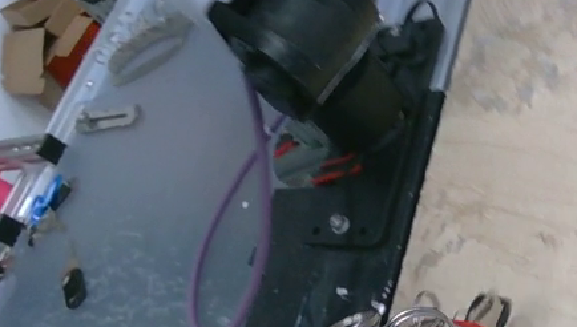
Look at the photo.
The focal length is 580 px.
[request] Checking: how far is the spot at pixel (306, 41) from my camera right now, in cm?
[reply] ~33.2cm.
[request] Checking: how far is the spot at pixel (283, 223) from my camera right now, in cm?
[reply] ~44.5cm.
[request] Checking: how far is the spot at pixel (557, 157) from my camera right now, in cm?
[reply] ~33.4cm.
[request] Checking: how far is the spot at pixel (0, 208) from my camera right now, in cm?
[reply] ~78.7cm.
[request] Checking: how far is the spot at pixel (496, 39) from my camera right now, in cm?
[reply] ~42.2cm.
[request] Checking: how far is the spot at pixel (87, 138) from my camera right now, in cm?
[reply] ~74.0cm.
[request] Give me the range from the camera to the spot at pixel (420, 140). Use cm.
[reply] ~41.0cm.
